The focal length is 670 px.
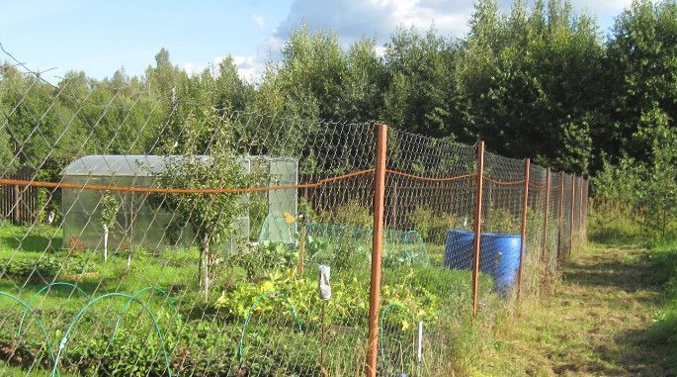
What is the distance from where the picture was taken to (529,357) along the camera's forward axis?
19.6 feet

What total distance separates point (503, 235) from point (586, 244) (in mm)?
9356

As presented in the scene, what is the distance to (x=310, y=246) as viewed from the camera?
6.53 meters

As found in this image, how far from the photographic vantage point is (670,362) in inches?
229

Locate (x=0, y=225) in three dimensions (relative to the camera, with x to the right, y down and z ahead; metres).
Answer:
(-1.44, 0.15, 2.86)

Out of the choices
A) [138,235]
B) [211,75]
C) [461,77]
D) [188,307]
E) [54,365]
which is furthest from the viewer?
[211,75]

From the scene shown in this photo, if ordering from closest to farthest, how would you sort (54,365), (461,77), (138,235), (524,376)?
(54,365) < (524,376) < (138,235) < (461,77)

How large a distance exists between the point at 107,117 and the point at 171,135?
4782 mm

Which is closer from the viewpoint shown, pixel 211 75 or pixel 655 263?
pixel 655 263

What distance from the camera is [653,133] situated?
18.9 m

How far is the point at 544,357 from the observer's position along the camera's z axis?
5.99m

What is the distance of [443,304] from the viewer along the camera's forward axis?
5.36 m

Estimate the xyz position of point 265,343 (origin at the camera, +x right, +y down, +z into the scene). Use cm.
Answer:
(-53, 113, 493)

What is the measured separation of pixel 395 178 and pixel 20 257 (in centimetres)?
685

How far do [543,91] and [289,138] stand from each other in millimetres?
18343

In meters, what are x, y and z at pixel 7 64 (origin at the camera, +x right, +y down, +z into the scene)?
(-0.91, -0.34, 1.82)

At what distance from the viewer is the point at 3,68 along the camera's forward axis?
1.82 m

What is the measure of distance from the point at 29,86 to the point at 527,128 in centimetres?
2100

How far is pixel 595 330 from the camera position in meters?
7.00

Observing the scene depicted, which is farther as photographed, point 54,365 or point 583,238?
point 583,238

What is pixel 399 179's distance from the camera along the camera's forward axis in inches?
218

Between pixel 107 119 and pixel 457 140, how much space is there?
70.6 ft

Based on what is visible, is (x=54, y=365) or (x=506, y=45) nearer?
(x=54, y=365)
